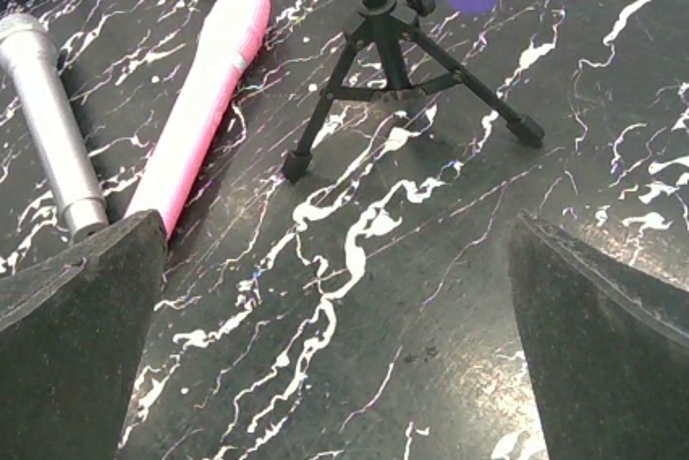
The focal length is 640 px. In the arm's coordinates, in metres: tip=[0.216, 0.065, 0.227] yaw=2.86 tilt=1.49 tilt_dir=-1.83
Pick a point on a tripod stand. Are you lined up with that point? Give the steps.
Tripod stand: pixel (390, 8)
Spot straight below the gripper: (440, 421)
Gap right in the image ≈ 0.001 m
Gap up in the image ≈ 0.191 m
Image right, in the arm's axes = (cos(yaw), sin(yaw)) = (cos(2.86), sin(2.86)) = (-0.961, 0.278)
Image up, in the arm's axes = (-sin(yaw), cos(yaw)) = (-0.278, -0.961)
Move = gap right * image right + gap up * image up = 0.001 * (-0.961, 0.278) + 0.191 * (-0.278, -0.961) = (-0.054, -0.183) m
New position = tip + move = (0.216, 0.065) + (-0.054, -0.183) = (0.162, -0.118) m
Distance to move = sqrt((-0.054)^2 + (-0.183)^2) = 0.191 m
Lined up (within 0.02 m)? 0.191 >= 0.02, so no
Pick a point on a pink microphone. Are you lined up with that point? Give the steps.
Pink microphone: pixel (235, 25)
Spot straight below the gripper: (440, 421)
Gap right in the image ≈ -0.121 m
Gap up in the image ≈ 0.267 m
Image right, in the arm's axes = (cos(yaw), sin(yaw)) = (cos(2.86), sin(2.86)) = (-0.961, 0.278)
Image up, in the arm's axes = (-sin(yaw), cos(yaw)) = (-0.278, -0.961)
Move = gap right * image right + gap up * image up = -0.121 * (-0.961, 0.278) + 0.267 * (-0.278, -0.961) = (0.042, -0.290) m
New position = tip + move = (0.216, 0.065) + (0.042, -0.290) = (0.258, -0.225) m
Distance to move = sqrt(0.042^2 + (-0.290)^2) = 0.293 m
Lined up (within 0.02 m)? 0.293 >= 0.02, so no
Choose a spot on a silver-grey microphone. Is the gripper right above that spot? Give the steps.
Silver-grey microphone: pixel (26, 52)
Spot straight below the gripper: (440, 421)
Gap right in the image ≈ -0.301 m
Gap up in the image ≈ 0.280 m
Image right, in the arm's axes = (cos(yaw), sin(yaw)) = (cos(2.86), sin(2.86)) = (-0.961, 0.278)
Image up, in the arm's axes = (-sin(yaw), cos(yaw)) = (-0.278, -0.961)
Move = gap right * image right + gap up * image up = -0.301 * (-0.961, 0.278) + 0.280 * (-0.278, -0.961) = (0.211, -0.353) m
New position = tip + move = (0.216, 0.065) + (0.211, -0.353) = (0.427, -0.288) m
Distance to move = sqrt(0.211^2 + (-0.353)^2) = 0.411 m
Lined up (within 0.02 m)? 0.411 >= 0.02, so no
